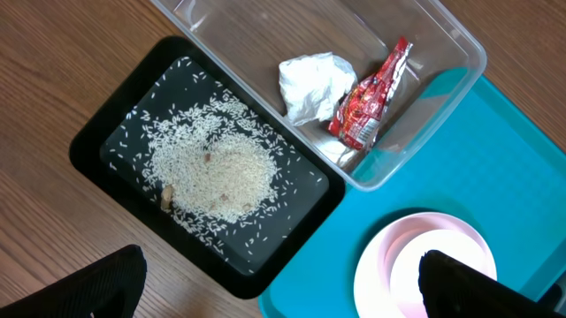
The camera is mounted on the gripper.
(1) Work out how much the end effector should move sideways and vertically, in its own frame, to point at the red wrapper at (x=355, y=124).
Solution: 8.0 cm to the right; 3.5 cm down
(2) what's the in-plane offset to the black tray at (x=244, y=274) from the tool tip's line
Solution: 5.1 cm to the left; 22.0 cm down
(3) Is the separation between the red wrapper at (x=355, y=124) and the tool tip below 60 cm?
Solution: yep
